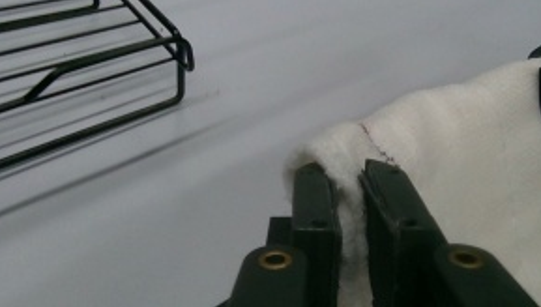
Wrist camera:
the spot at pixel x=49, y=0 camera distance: 28.7 centimetres.
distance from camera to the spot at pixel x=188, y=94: 24.7 centimetres.
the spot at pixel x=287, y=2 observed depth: 33.5 centimetres.
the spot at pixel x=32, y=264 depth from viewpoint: 16.8 centimetres.
